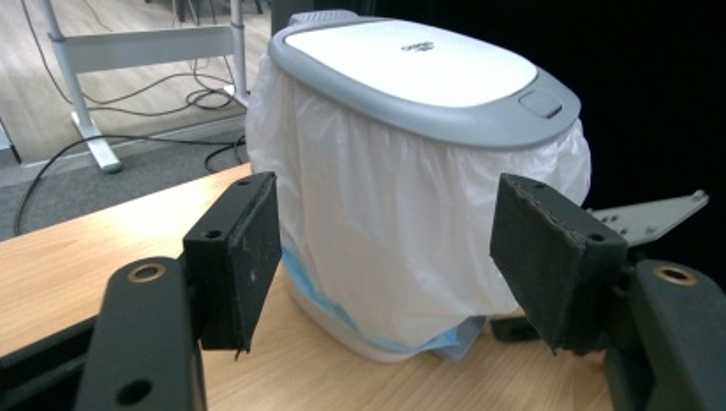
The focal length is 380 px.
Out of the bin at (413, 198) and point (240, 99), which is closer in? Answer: the bin at (413, 198)
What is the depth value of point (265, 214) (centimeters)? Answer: 9.4 cm
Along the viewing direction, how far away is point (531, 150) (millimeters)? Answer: 204 mm
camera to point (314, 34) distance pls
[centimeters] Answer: 26.9 cm
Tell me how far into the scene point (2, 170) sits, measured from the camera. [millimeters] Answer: 1417 mm
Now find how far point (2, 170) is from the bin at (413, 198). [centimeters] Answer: 182.9 cm
